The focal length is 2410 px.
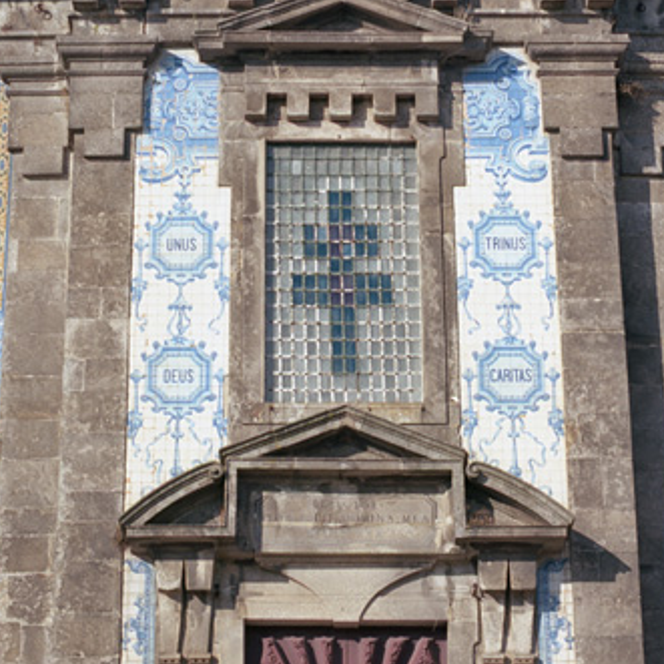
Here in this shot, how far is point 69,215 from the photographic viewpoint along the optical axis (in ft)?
71.8

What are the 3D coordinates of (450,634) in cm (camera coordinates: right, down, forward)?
(97, 249, 2014)

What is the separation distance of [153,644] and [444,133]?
543 cm

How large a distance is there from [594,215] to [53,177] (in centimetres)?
496

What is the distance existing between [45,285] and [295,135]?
267cm

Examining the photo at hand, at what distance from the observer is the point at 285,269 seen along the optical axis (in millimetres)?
21560

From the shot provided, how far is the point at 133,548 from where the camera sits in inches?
798

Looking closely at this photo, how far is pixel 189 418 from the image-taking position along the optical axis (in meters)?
20.9

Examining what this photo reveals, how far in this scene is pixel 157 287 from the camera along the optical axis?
21.5m

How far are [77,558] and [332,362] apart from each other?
282 centimetres

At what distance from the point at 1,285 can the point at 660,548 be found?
249 inches

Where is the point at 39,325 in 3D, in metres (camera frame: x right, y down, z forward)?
(-2.61, -0.05, 21.54)

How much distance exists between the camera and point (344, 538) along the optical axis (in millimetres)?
20305

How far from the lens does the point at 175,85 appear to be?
73.3ft

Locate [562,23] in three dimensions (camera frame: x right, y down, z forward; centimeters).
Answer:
(217, -290, 2259)

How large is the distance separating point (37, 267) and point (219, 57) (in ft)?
8.60

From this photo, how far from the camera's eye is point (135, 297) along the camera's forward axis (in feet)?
70.2

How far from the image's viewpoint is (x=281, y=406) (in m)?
21.0
